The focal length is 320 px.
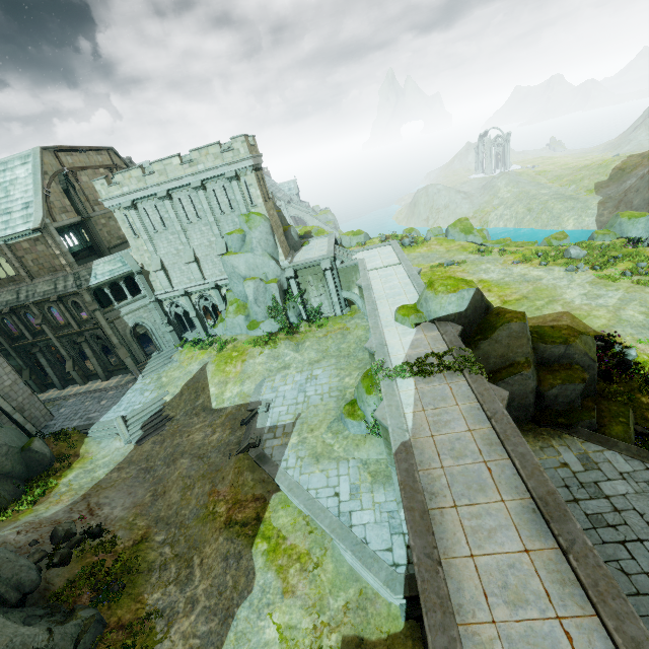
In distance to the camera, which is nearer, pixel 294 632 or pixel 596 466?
pixel 294 632

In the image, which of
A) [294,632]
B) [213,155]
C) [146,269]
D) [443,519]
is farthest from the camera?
[146,269]

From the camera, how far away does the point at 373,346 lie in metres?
17.1

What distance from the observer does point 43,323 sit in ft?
97.0

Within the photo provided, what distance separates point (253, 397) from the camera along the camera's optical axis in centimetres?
2431

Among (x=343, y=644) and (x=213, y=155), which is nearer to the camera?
(x=343, y=644)

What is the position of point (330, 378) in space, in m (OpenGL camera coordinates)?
(0.41, -4.01, -23.97)

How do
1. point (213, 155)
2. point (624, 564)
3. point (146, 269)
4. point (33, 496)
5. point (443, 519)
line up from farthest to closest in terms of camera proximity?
point (146, 269) > point (213, 155) > point (33, 496) > point (624, 564) > point (443, 519)

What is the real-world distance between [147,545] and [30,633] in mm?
5616

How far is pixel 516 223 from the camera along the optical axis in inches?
2468

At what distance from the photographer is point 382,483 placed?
15.8 metres

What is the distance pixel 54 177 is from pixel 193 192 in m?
12.7

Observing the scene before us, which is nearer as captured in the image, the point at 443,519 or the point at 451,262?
the point at 443,519

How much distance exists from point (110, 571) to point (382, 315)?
19.2m

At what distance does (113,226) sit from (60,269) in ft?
25.4

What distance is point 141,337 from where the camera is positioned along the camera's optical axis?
1438 inches

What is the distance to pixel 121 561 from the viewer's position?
1585 centimetres

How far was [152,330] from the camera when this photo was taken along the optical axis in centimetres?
3284

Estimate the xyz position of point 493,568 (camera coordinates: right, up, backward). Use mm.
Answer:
(4097, -5919, -7875)

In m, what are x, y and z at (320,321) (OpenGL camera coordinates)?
(-0.35, 0.25, -32.16)

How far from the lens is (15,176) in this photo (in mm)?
27953

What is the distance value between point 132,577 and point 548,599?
58.8ft

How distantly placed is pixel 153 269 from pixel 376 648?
30965mm
